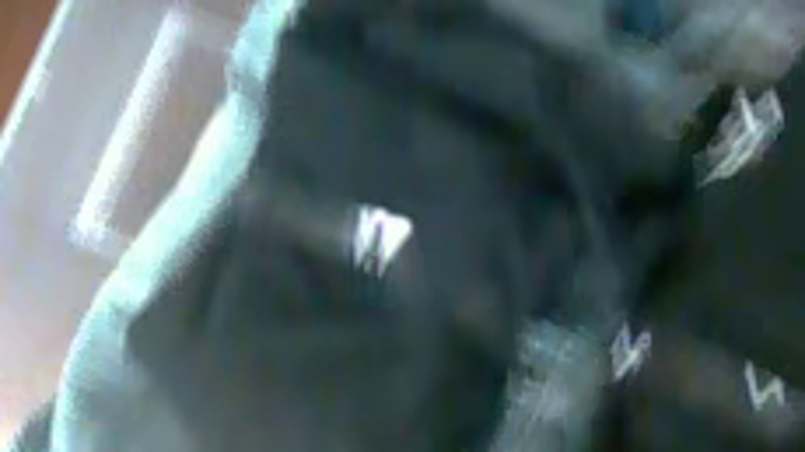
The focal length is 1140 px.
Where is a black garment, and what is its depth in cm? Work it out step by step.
Location: (460, 190)
Endpoints: (208, 445), (555, 51)
Size in the image = sqrt((555 - 208)**2 + (445 - 51)**2) = 525 px
True size ~ 14.8 cm
Depth = focal length * true size / size in the image = 1140 * 14.8 / 525 = 32.1 cm
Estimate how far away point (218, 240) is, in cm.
34.7
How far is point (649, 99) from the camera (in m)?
0.320
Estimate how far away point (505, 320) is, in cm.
30.2
